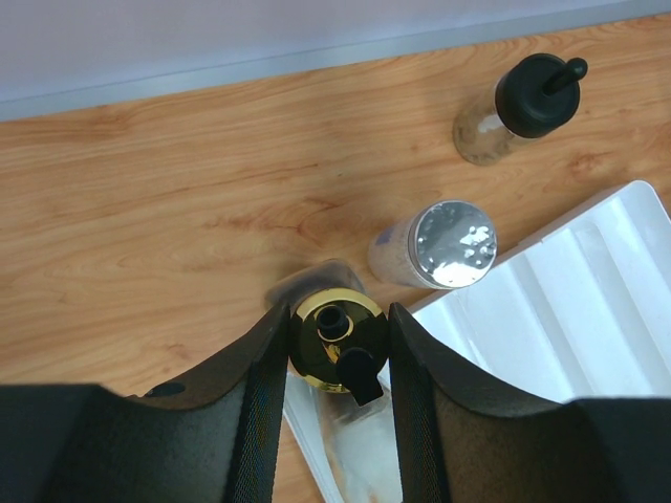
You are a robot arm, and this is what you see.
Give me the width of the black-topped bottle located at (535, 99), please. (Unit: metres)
Close to 0.058 m.
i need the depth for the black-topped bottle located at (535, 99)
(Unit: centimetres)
31.8 cm or so.
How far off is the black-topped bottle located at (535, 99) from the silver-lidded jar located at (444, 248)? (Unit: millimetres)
Close to 158 mm.
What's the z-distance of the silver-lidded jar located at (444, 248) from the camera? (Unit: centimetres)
That's 26.1 cm.
